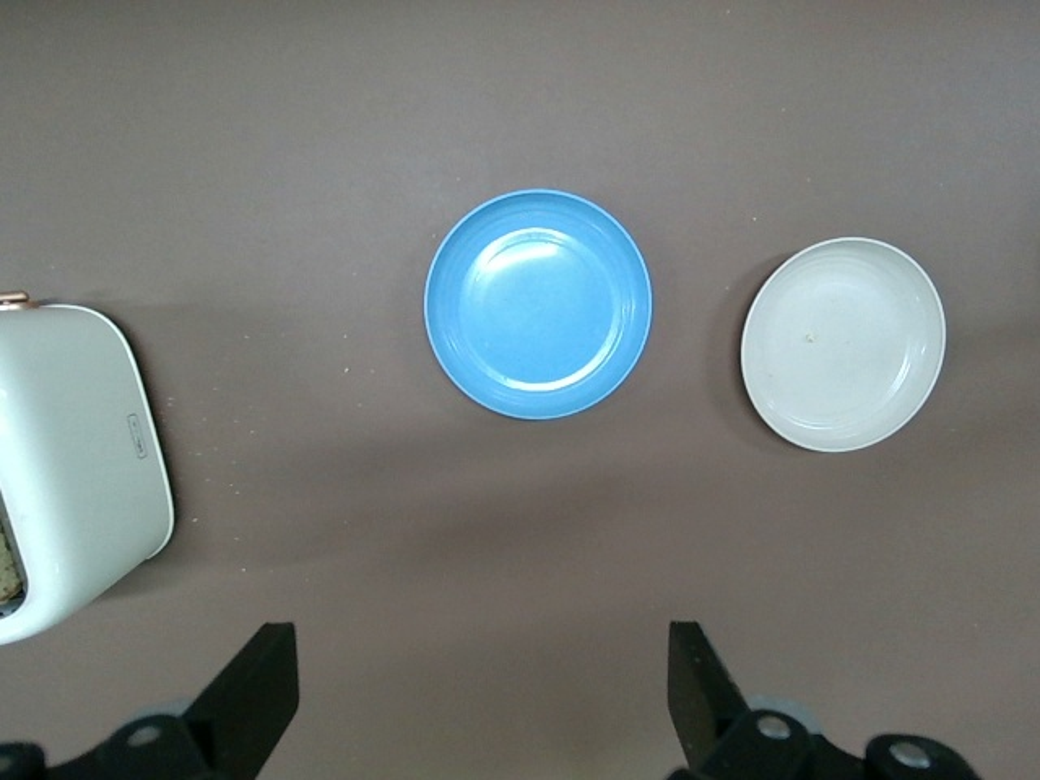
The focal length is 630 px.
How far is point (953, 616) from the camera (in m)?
0.657
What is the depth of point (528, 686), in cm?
63.0
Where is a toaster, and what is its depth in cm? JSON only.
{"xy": [73, 472], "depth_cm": 43.3}
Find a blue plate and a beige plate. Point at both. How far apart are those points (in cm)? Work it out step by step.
Blue plate: at (538, 306), depth ~ 56.2 cm
Beige plate: at (844, 345), depth ~ 59.2 cm
Gap in the image plane ~ 29.1 cm
Depth gap = 59.2 - 56.2 = 3.0 cm
Distance = sqrt(gap in the image plane**2 + depth gap**2) = sqrt(29.1**2 + 3.0**2) = 29.3 cm
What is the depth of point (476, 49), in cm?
53.1
